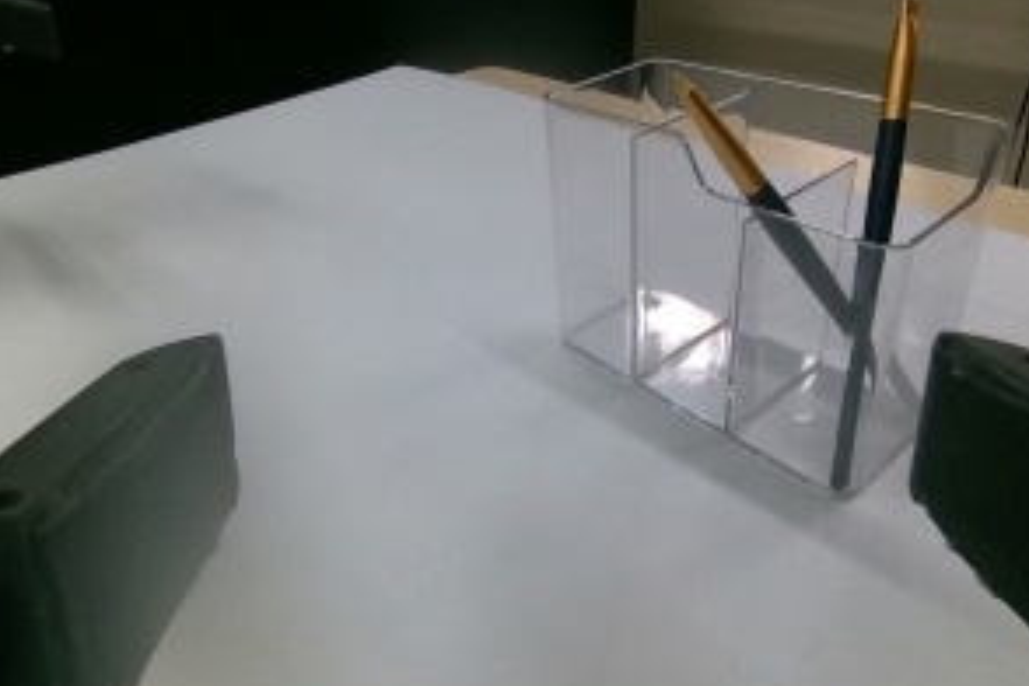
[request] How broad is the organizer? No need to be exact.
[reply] 0.13 m
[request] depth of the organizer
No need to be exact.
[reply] 0.24 m
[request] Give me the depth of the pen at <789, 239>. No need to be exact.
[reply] 0.20 m
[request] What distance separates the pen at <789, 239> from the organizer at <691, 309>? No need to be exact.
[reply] 0.05 m
